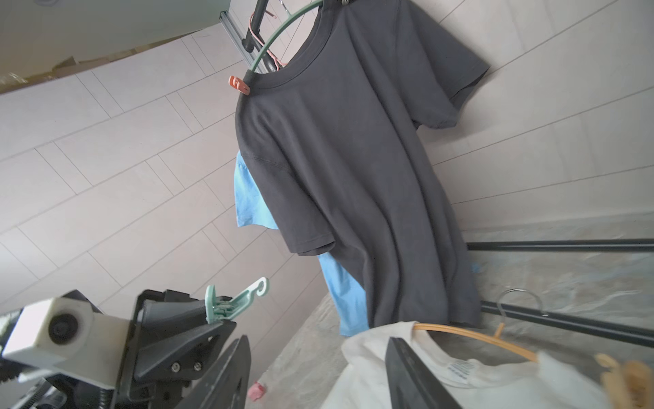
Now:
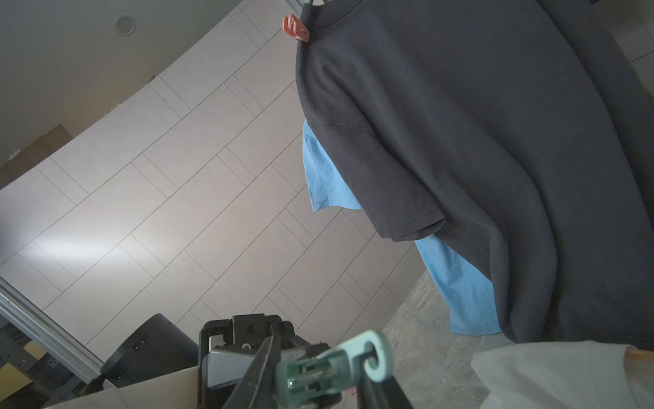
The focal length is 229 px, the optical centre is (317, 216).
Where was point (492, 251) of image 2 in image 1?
[364, 268]
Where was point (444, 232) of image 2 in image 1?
[336, 253]
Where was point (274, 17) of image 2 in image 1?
[224, 54]
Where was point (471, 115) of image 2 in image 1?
[354, 173]
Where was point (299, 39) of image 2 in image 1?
[241, 92]
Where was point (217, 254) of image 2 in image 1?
[127, 260]
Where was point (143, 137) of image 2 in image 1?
[58, 126]
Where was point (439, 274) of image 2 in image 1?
[334, 288]
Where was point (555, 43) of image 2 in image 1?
[396, 142]
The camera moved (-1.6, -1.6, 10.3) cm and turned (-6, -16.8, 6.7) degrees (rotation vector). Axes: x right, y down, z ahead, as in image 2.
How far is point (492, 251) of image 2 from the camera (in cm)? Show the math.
In image 1: (364, 268)
Lens distortion: small
With the camera's turn undone = (364, 268) rotated by (6, 16.8, -6.7) degrees = (444, 237)
Parallax in x = 444 - 492 = -48 px
Pixels from centre = 444 - 317 = 127 px
Depth = (focal length * move right - pixels from centre * move ahead) / parallax = (229 * (-1.6) - 127 * 10.3) / (-48) = (-366.4 - 1308.1) / (-48) = -1674.5 / (-48) = 34.9 cm
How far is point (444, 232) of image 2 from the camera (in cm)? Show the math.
In image 1: (336, 253)
Lens distortion: small
With the camera's turn undone = (336, 253) rotated by (6, 16.8, -6.7) degrees = (410, 224)
Parallax in x = 410 - 444 = -34 px
Pixels from centre = 410 - 317 = 93 px
Depth = (focal length * move right - pixels from centre * move ahead) / parallax = (229 * (-1.6) - 93 * 10.3) / (-34) = (-366.4 - 957.9) / (-34) = -1324.3 / (-34) = 38.9 cm
